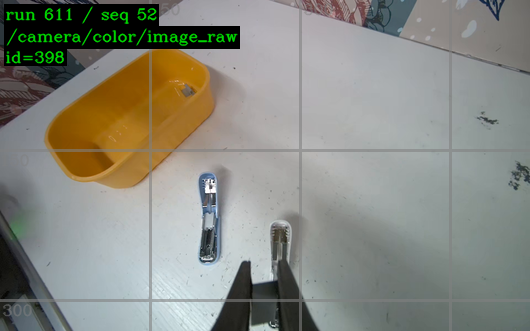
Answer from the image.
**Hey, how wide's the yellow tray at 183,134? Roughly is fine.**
17 centimeters

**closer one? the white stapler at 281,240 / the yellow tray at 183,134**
The white stapler

